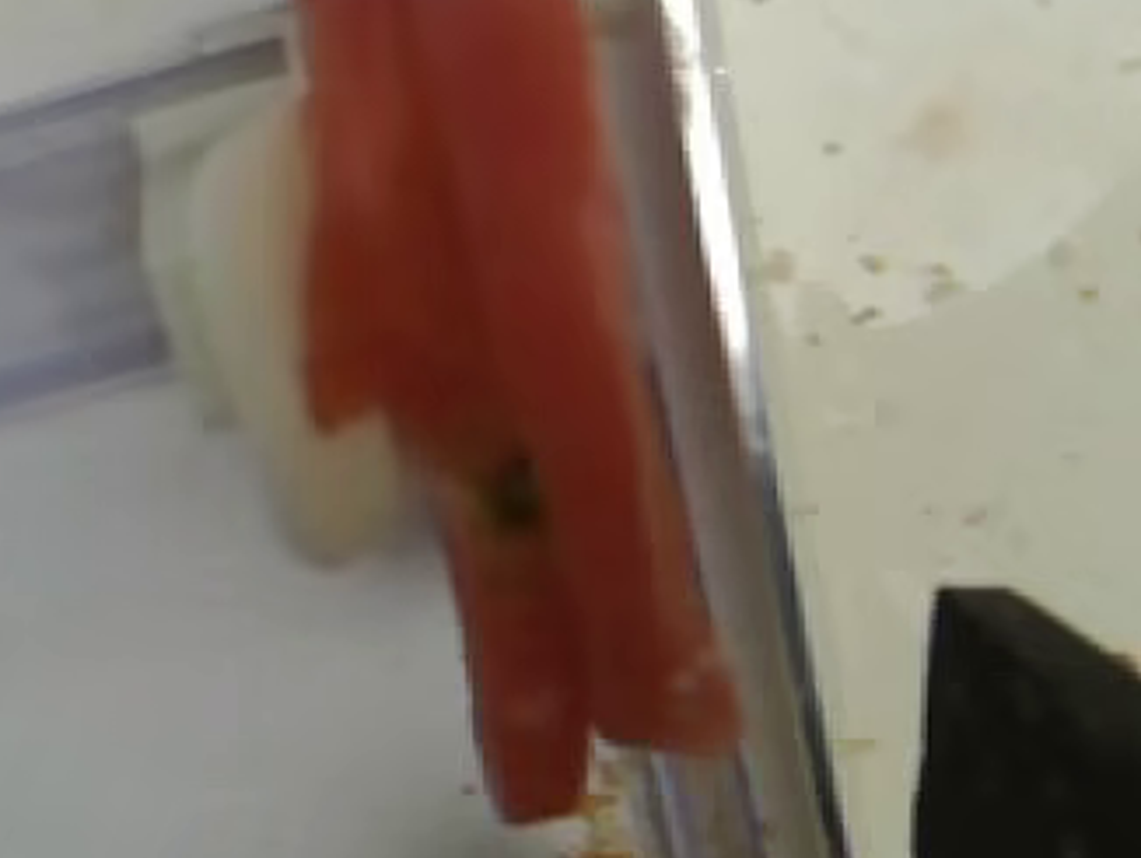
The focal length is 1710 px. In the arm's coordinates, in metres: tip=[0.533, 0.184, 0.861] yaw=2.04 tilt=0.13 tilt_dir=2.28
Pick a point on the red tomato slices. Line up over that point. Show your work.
Red tomato slices: pixel (498, 474)
Going straight down, the gripper lands at: (395, 526)
Gap right in the picture ~ 0.010 m
Gap up in the picture ~ 0.004 m
Picture right, in the arm's axes = (cos(yaw), sin(yaw)) = (cos(2.04), sin(2.04)) = (-0.452, 0.892)
Picture up, in the arm's axes = (-sin(yaw), cos(yaw)) = (-0.892, -0.452)
Move = gap right * picture right + gap up * picture up = 0.010 * (-0.452, 0.892) + 0.004 * (-0.892, -0.452) = (-0.008, 0.007) m
New position = tip + move = (0.533, 0.184) + (-0.008, 0.007) = (0.525, 0.191) m
Length of the move = sqrt((-0.008)**2 + 0.007**2) = 0.011 m
Lined up to begin with (within 0.02 m)? 0.011 < 0.02, so yes
